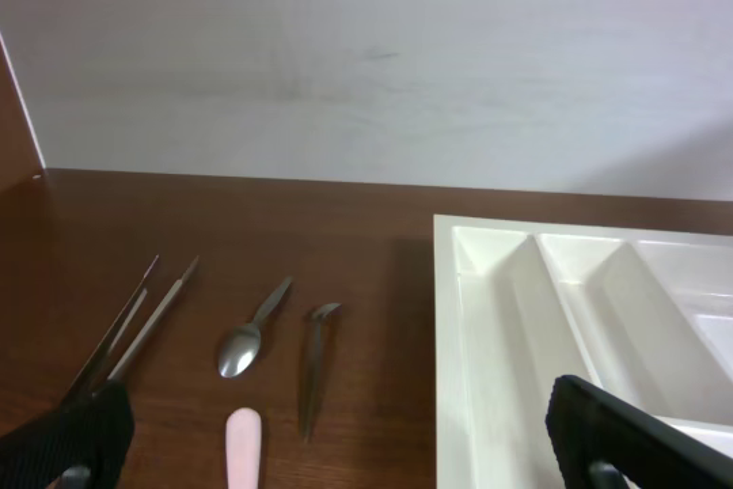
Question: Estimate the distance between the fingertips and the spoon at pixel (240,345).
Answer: 258 millimeters

